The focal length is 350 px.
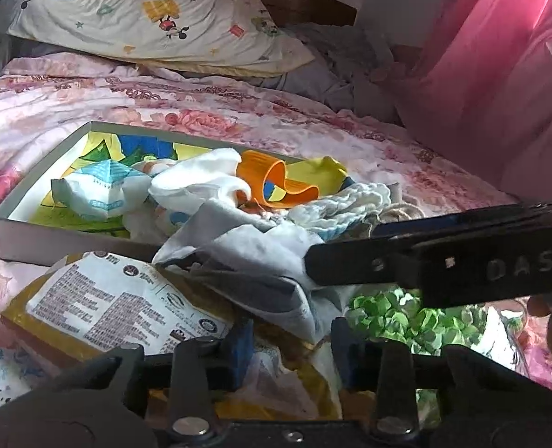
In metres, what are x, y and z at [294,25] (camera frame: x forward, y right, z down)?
(1.294, 0.068, -0.837)

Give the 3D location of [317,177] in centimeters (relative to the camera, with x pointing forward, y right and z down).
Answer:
(46.3, 5.6, -6.3)

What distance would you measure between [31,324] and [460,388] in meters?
0.146

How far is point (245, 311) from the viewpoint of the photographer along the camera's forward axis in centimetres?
16.8

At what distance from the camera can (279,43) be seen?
0.980 m

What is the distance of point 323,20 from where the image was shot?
5.015ft

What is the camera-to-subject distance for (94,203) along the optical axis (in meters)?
0.233

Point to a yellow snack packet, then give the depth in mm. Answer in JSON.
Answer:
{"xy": [118, 298], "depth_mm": 132}

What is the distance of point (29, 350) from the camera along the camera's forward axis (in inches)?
4.22

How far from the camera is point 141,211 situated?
0.798 ft

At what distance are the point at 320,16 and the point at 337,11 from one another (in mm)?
106

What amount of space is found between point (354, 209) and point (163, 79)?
0.818 m

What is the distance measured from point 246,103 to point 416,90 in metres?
0.633

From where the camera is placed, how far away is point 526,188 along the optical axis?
30.90 inches

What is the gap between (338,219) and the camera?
257mm

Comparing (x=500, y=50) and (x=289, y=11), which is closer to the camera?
(x=500, y=50)
